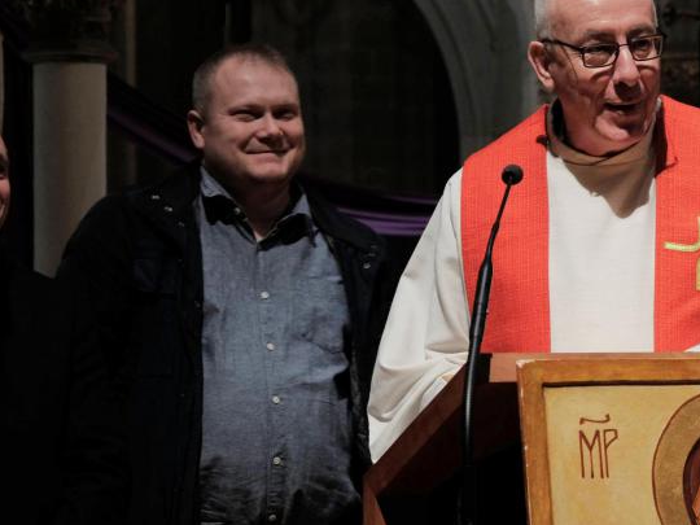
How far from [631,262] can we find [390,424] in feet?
1.62

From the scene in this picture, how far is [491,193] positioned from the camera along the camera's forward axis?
10.7 ft

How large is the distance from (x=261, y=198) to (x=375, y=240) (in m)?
0.26

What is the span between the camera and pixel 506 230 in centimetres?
323

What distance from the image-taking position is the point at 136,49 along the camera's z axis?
14.1 metres

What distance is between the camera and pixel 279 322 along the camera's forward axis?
3.56 m

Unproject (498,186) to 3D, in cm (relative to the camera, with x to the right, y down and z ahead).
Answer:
(26, -13, 326)

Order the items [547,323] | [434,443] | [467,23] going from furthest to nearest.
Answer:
[467,23], [547,323], [434,443]

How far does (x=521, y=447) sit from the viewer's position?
2480mm

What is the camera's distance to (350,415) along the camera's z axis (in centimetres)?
358

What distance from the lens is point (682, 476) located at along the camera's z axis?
240 cm

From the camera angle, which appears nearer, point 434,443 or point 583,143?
point 434,443

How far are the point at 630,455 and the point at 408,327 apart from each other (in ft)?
2.81

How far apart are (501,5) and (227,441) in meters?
9.28

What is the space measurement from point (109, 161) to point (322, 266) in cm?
989

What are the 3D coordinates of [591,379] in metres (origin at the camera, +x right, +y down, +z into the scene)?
(0.31, 0.15, 2.39)

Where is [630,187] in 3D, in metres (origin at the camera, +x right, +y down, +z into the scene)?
(0.48, -0.13, 3.22)

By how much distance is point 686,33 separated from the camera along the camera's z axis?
11.1 meters

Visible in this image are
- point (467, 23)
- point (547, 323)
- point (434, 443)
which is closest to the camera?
point (434, 443)

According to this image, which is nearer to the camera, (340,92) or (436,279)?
(436,279)

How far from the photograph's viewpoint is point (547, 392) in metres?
2.38

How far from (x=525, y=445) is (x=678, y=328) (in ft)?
2.68

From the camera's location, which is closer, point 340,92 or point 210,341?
point 210,341
